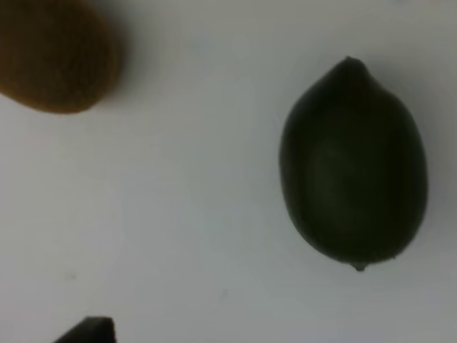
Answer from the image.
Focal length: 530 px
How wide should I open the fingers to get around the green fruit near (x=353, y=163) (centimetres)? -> About 7.1 cm.
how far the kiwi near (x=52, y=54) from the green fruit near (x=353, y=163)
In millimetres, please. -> Just about 130 mm.
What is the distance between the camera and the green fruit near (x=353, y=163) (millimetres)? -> It's about 198 mm away.
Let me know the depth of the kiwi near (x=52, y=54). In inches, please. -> The camera is 8.6 in from the kiwi near (x=52, y=54).
